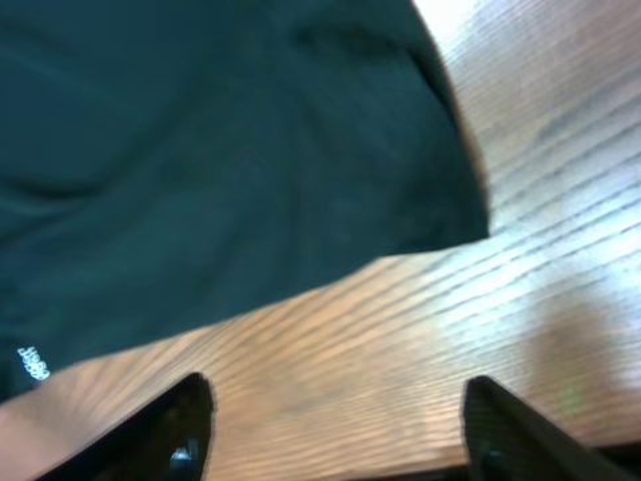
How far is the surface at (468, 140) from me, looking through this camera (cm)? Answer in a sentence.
Measured from the camera, the surface at (468, 140) is 19.6 centimeters away.
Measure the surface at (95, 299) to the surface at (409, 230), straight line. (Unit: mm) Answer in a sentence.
distance from the surface at (95, 299) to the surface at (409, 230) is roughly 275 millimeters
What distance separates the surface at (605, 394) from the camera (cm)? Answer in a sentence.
The camera is separated from the surface at (605, 394) by 24.0 centimeters.
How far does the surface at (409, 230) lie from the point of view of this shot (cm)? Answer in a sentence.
The depth of the surface at (409, 230) is 23.0 centimeters.
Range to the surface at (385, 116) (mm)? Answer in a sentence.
Along the camera's viewing axis, the surface at (385, 116) is 202 millimeters out.
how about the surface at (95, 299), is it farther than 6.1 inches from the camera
Yes
